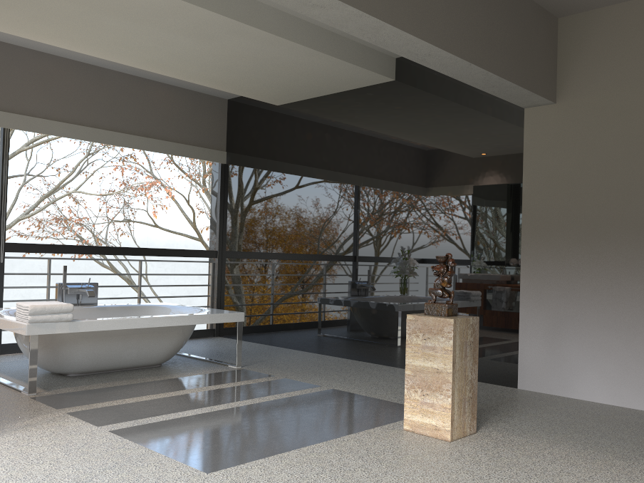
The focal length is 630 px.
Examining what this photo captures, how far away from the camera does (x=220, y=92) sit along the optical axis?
7711mm

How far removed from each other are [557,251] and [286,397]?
2401mm

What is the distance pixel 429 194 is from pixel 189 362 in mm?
2741

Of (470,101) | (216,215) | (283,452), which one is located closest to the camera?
(283,452)

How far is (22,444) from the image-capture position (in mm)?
3277

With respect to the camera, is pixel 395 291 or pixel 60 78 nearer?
pixel 395 291

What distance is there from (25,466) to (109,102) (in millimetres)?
4745

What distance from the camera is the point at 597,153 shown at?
482cm

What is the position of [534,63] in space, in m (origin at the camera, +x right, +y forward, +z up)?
(1.60, 4.77, 1.34)

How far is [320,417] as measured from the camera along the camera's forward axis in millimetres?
4029

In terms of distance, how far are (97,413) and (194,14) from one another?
2.88 meters

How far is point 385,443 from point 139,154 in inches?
266

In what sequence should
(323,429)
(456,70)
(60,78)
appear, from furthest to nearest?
(60,78) > (456,70) > (323,429)

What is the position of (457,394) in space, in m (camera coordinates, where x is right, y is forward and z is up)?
(0.78, 3.62, -0.88)

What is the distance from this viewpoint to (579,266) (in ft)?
16.0

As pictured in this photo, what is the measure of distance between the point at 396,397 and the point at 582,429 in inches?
51.5

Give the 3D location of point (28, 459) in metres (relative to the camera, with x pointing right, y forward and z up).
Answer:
(-1.42, 3.05, -1.06)

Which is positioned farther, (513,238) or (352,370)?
(352,370)

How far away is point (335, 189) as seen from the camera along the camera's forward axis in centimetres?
667

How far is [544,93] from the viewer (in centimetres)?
490

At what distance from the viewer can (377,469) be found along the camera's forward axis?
306 centimetres

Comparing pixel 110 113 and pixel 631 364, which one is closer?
pixel 631 364

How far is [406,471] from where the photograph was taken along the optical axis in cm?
304
